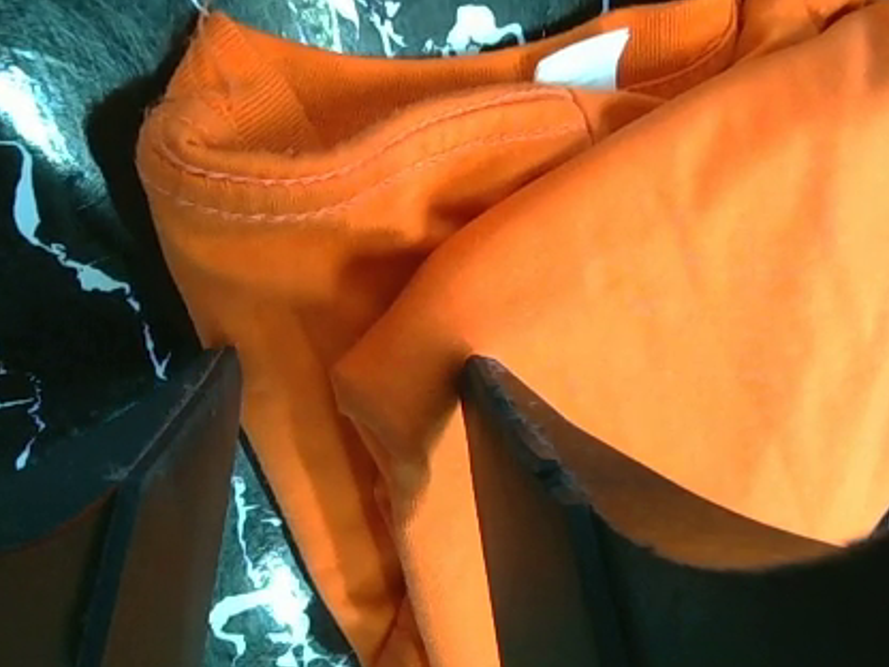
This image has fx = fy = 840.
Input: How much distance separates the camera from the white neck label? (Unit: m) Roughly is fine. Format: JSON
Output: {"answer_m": 0.18}
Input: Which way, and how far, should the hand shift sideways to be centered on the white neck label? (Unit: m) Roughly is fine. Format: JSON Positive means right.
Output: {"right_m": 0.05}
